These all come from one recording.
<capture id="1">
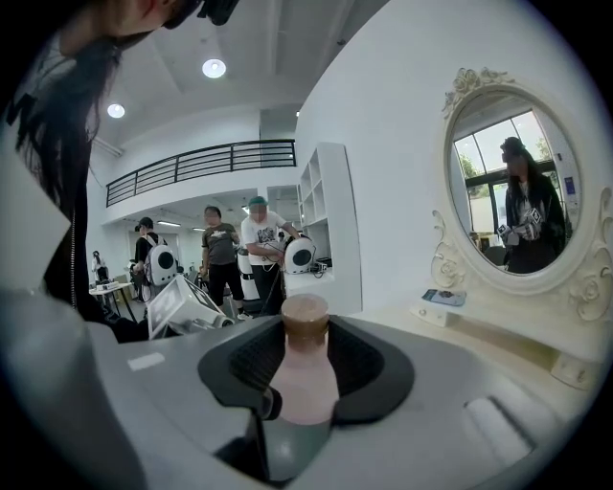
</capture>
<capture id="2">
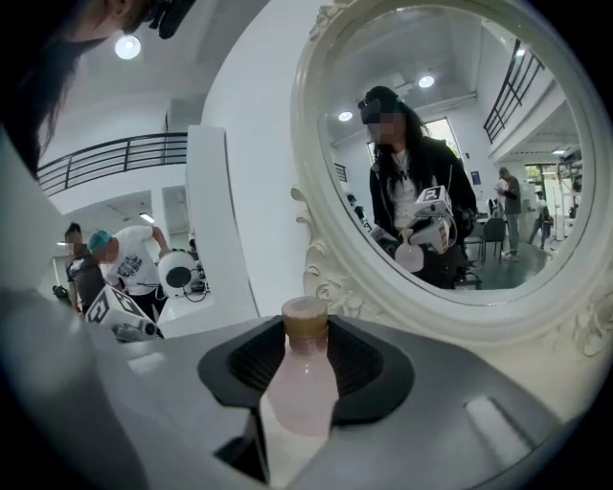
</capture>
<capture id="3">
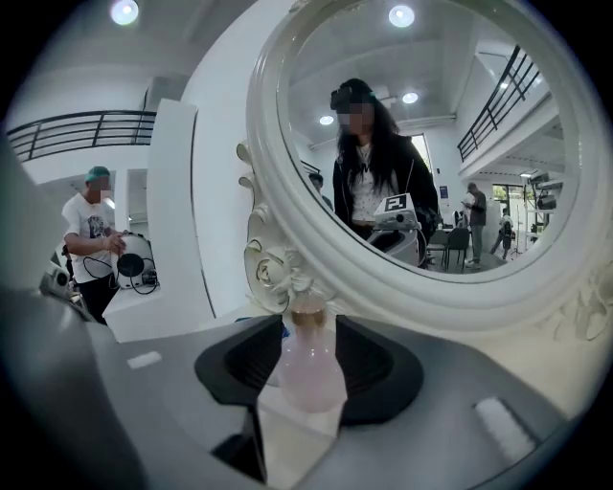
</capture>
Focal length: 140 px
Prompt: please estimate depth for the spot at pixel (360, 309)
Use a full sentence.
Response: The spot at pixel (360, 309) is at a depth of 14 cm.

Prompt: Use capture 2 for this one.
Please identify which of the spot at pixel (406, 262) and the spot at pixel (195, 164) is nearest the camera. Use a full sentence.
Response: Depth-wise, of the spot at pixel (406, 262) and the spot at pixel (195, 164), the nearer is the spot at pixel (406, 262).

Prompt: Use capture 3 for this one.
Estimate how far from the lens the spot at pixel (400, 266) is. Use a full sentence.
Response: Along the camera's viewing axis, the spot at pixel (400, 266) is 13 cm out.

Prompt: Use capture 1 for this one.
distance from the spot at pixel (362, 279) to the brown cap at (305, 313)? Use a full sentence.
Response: As the crow flies, the spot at pixel (362, 279) to the brown cap at (305, 313) is 115 cm.

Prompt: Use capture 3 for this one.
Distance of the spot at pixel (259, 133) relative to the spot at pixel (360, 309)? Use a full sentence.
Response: The straight-line distance between the spot at pixel (360, 309) and the spot at pixel (259, 133) is 27 cm.

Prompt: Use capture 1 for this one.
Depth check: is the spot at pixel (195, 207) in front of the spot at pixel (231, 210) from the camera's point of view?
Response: Yes

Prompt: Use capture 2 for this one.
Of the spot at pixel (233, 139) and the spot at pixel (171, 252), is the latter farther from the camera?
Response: Yes

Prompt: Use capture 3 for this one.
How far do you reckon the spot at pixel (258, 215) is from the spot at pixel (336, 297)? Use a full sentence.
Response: The spot at pixel (258, 215) and the spot at pixel (336, 297) sit about 16 cm from each other.

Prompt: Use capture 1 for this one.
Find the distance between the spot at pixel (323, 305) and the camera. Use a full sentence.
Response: The spot at pixel (323, 305) lies at roughly 10 cm from the camera.

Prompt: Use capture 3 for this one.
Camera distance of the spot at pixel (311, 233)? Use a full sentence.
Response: The spot at pixel (311, 233) is at a depth of 15 cm.

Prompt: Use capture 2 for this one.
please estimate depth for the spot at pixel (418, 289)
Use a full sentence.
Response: The camera is separated from the spot at pixel (418, 289) by 17 cm.

